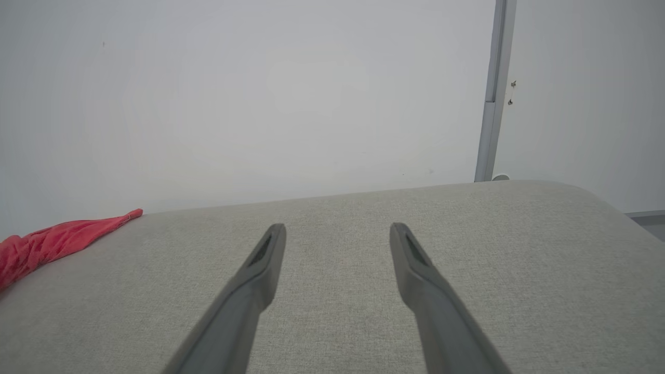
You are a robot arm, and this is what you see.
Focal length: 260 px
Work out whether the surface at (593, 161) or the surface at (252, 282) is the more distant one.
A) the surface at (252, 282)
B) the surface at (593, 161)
B)
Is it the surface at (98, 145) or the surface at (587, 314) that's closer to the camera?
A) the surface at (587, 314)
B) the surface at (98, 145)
A)
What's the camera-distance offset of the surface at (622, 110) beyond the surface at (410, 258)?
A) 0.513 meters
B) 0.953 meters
A)
